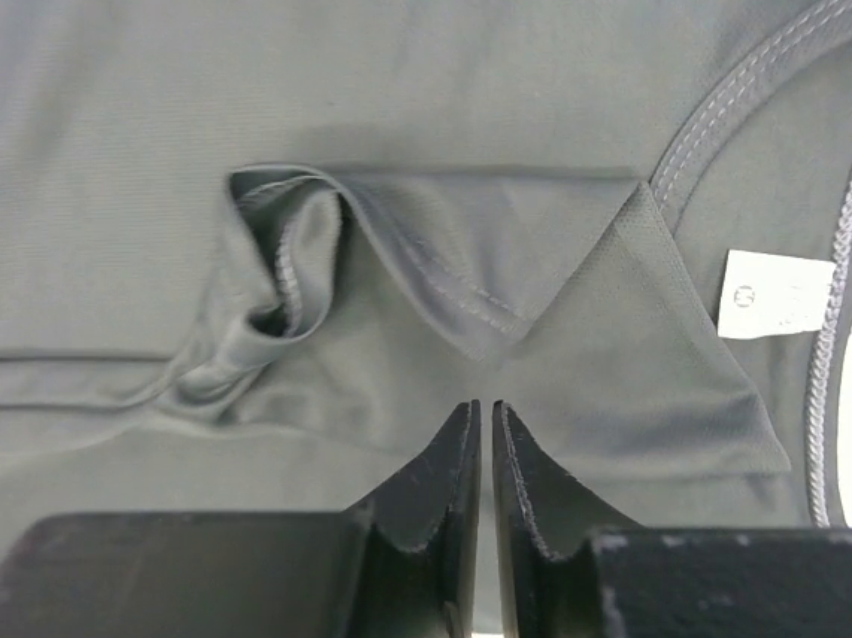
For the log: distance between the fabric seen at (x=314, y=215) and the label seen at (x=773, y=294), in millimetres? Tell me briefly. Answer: Around 137 mm.
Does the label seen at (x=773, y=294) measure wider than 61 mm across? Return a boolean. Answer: false
